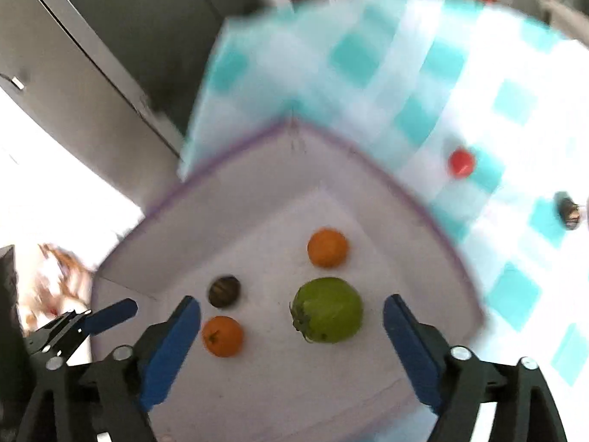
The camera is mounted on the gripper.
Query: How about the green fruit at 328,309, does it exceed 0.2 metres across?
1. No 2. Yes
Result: 1
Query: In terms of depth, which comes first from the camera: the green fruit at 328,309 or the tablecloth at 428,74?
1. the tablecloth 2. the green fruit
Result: 2
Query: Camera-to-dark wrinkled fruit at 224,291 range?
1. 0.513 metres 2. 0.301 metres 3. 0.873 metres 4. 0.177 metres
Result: 2
